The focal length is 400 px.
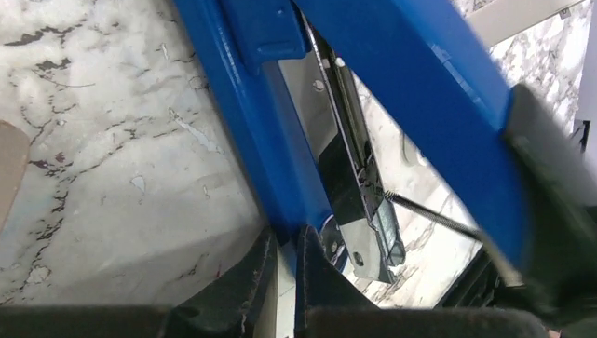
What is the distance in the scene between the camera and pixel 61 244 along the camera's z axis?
102 mm

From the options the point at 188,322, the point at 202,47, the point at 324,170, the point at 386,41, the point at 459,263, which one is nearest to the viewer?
the point at 188,322

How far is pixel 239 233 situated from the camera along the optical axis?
144 millimetres

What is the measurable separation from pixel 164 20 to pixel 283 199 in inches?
2.53

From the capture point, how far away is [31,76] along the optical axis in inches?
3.57

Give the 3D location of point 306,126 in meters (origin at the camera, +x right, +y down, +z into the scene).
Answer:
(0.003, -0.014, 0.136)

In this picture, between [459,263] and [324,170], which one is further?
[459,263]

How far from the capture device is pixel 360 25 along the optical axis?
88mm

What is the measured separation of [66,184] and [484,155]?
0.100m

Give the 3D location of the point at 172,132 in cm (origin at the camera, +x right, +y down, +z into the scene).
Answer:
(-3.6, -1.0, 11.8)

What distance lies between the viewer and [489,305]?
36.5 centimetres

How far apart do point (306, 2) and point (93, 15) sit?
0.051 metres

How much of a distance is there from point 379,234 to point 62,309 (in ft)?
0.414

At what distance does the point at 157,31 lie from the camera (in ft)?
0.357

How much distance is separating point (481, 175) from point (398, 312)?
7.0cm

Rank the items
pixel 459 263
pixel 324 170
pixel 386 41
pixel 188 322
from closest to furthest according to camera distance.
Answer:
1. pixel 188 322
2. pixel 386 41
3. pixel 324 170
4. pixel 459 263

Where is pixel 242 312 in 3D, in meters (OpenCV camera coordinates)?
(-0.010, 0.026, 0.072)

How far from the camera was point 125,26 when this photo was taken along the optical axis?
0.103 metres

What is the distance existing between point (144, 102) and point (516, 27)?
0.470 feet

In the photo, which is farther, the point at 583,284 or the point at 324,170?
the point at 324,170

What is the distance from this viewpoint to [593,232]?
0.307ft

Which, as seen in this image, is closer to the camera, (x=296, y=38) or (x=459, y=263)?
(x=296, y=38)

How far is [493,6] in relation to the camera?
0.535 ft
